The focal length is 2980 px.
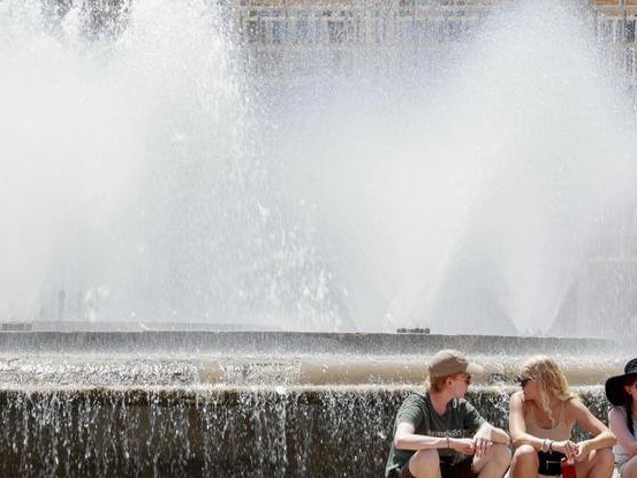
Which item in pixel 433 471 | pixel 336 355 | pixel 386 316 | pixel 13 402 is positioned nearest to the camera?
pixel 433 471

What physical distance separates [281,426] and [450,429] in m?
2.20

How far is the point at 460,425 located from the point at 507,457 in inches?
16.6

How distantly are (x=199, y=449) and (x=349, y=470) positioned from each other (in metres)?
0.68

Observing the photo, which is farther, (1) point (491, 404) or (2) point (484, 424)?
(1) point (491, 404)

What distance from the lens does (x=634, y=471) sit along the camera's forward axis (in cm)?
1043

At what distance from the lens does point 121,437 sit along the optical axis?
12.6 m

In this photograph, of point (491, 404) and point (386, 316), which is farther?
point (386, 316)

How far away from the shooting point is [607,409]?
13101 mm

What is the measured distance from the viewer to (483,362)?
1462 cm

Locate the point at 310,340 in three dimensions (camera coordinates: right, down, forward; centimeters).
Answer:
(-5, 59, 1723)

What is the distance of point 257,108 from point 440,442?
90.9 ft

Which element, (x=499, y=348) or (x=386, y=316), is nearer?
(x=499, y=348)

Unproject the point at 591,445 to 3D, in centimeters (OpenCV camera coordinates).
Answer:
(93, 70, 1017)

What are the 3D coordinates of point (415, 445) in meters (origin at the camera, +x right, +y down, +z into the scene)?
(0.33, 0.70, 10.09)

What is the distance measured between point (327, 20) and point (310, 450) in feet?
78.8

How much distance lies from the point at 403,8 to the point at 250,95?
221 centimetres

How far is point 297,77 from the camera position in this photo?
3713cm

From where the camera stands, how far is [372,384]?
44.2ft

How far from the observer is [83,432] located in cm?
1254

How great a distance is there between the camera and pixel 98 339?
16398 millimetres

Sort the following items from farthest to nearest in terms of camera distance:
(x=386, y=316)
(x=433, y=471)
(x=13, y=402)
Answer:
(x=386, y=316), (x=13, y=402), (x=433, y=471)

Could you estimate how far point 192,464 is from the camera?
12755mm
